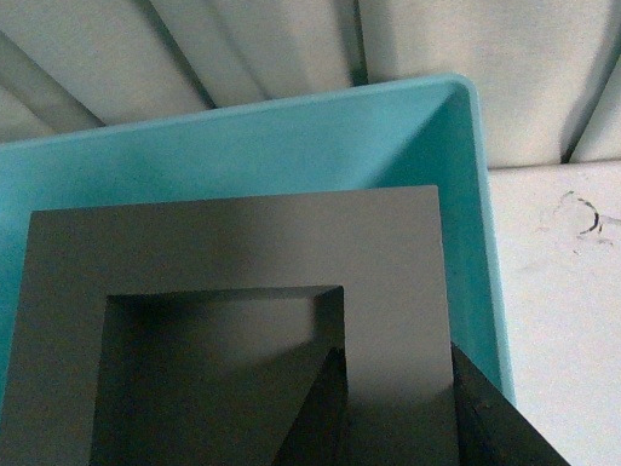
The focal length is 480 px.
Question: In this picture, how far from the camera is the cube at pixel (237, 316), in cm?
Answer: ~10.7 centimetres

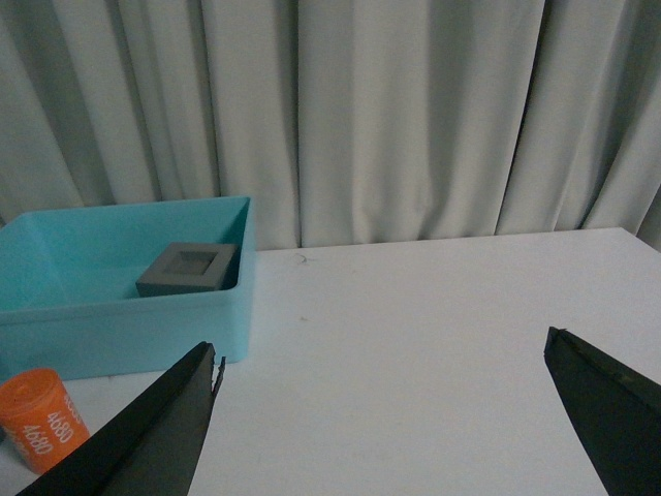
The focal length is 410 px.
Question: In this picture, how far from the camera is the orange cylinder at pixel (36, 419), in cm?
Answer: ~31.4 centimetres

